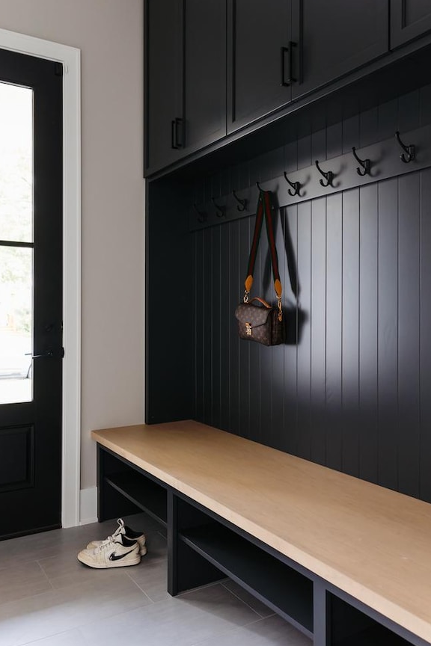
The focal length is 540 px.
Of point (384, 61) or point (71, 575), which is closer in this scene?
point (384, 61)

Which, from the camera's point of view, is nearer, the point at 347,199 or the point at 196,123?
the point at 347,199

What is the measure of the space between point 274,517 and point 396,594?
0.48m

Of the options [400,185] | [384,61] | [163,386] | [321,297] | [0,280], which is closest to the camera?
[384,61]

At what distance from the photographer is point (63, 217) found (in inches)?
103

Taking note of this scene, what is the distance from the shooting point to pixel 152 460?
7.15 ft

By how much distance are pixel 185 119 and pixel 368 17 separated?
3.52ft

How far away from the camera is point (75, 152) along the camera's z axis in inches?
104

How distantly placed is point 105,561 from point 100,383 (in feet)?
2.82

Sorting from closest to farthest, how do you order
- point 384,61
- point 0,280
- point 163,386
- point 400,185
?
point 384,61, point 400,185, point 0,280, point 163,386

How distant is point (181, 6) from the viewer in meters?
2.44

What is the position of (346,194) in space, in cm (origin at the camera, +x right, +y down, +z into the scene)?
(47, -46, 197)

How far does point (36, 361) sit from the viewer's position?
2.57 m

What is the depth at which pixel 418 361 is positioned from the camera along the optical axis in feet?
5.66

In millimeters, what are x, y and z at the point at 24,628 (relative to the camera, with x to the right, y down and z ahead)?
(-637, 1017, 1821)

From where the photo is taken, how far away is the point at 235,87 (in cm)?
207

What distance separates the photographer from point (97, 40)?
2711 millimetres

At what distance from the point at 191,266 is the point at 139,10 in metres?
1.37

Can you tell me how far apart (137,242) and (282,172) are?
0.93 meters

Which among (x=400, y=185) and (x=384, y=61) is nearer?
(x=384, y=61)

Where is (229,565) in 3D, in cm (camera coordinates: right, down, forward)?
(5, 80, 181)

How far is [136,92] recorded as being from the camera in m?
2.84

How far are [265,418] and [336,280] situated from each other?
0.74 m
